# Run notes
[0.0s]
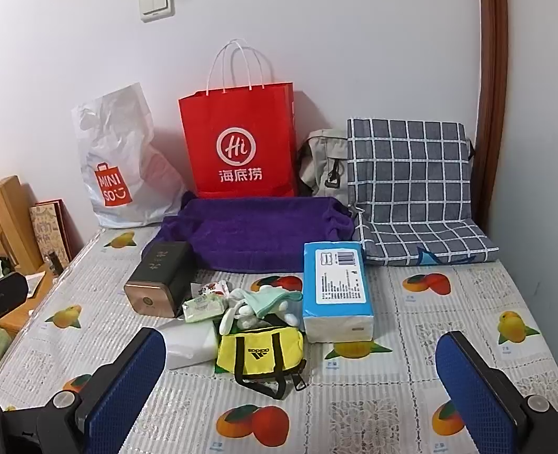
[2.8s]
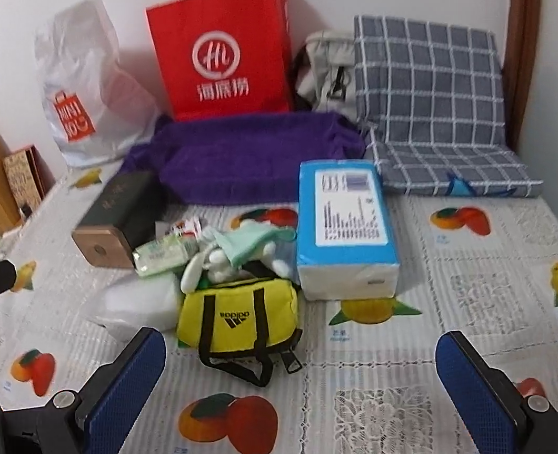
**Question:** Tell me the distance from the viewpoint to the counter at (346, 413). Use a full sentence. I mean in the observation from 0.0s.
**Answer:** The estimated depth of the counter at (346, 413) from the camera is 317 millimeters.

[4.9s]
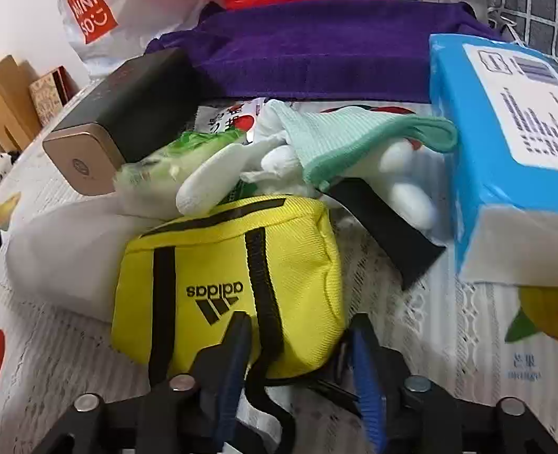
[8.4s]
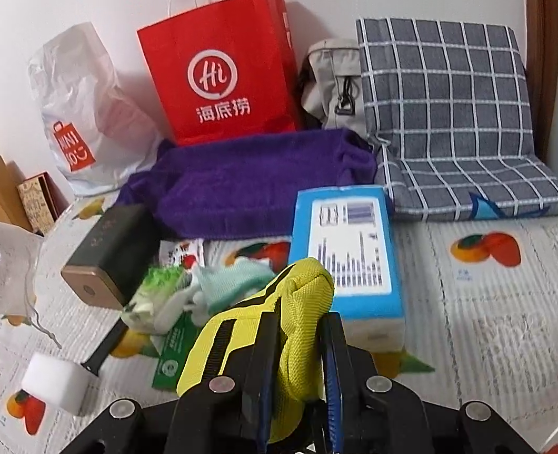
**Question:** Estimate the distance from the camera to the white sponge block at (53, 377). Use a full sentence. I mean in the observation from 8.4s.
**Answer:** The distance from the camera to the white sponge block at (53, 377) is 256 millimeters.

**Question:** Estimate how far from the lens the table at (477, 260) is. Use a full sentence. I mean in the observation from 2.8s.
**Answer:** The estimated depth of the table at (477, 260) from the camera is 312 millimeters.

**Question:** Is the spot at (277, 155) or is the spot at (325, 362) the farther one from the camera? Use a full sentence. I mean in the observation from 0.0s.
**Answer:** Measured from the camera, the farther of the spot at (277, 155) and the spot at (325, 362) is the spot at (277, 155).

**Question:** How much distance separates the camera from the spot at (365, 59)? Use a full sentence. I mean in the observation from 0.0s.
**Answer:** From the lens, the spot at (365, 59) is about 661 millimeters away.

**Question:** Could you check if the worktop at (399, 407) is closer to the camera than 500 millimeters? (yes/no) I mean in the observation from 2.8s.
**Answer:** yes

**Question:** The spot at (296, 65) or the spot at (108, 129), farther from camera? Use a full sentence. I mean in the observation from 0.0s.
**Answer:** In terms of distance to the camera, between the spot at (296, 65) and the spot at (108, 129) the larger belongs to the spot at (296, 65).

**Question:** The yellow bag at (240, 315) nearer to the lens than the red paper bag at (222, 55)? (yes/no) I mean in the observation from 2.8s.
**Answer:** yes

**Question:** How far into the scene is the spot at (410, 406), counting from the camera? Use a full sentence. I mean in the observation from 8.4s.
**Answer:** Along the camera's viewing axis, the spot at (410, 406) is 62 millimeters out.

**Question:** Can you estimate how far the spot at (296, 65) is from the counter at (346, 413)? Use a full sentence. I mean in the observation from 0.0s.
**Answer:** The real-world distance between the counter at (346, 413) and the spot at (296, 65) is approximately 689 millimeters.

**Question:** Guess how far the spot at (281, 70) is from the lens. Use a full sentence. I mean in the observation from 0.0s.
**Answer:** As far as I can tell, the spot at (281, 70) is 692 millimeters from the camera.

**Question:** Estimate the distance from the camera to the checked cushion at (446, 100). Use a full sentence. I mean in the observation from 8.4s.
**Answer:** The camera is separated from the checked cushion at (446, 100) by 388 millimeters.

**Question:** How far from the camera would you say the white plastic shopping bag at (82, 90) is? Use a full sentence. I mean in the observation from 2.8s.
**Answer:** The camera sees the white plastic shopping bag at (82, 90) at a depth of 454 millimeters.

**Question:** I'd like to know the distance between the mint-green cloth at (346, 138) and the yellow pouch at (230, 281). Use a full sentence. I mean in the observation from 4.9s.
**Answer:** The distance of the mint-green cloth at (346, 138) from the yellow pouch at (230, 281) is about 69 millimeters.

